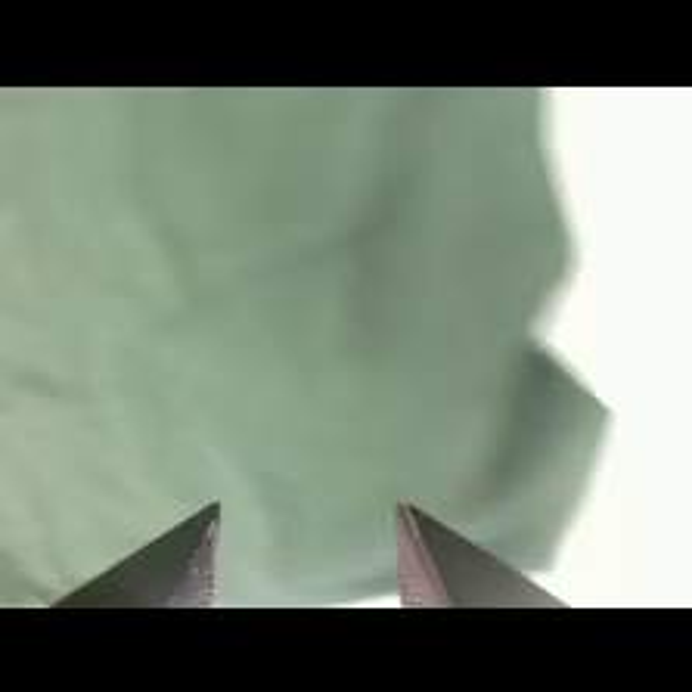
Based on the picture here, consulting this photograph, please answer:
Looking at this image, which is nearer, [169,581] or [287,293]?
[169,581]

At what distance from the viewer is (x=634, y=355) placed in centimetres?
22.4

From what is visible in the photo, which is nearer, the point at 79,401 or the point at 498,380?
the point at 498,380

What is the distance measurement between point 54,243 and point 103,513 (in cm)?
14.5

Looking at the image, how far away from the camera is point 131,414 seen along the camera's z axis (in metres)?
0.342

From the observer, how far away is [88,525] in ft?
1.261

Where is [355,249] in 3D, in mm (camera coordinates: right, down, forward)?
(3, -35, 262)

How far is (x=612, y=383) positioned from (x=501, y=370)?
0.035m

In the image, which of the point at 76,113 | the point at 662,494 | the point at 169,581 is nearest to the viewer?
the point at 169,581

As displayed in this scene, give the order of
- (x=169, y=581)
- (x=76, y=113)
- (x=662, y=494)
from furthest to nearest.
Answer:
(x=76, y=113) → (x=662, y=494) → (x=169, y=581)

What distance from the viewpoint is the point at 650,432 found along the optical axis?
22.7 centimetres

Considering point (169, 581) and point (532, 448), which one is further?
point (532, 448)

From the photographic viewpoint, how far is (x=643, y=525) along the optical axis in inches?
9.24

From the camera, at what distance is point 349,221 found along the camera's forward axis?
0.858 ft

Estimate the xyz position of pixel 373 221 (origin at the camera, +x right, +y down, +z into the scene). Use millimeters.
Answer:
(10, -44, 256)

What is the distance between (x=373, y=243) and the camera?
25.8cm

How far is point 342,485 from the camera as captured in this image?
28.8 cm

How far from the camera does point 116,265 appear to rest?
1.073 feet

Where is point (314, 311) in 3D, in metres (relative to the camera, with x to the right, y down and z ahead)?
(-0.012, -0.013, 0.275)

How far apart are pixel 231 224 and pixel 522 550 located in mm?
168

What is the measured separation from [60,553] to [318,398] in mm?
223

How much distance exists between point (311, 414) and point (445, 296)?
3.01 inches

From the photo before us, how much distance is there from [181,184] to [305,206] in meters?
0.063
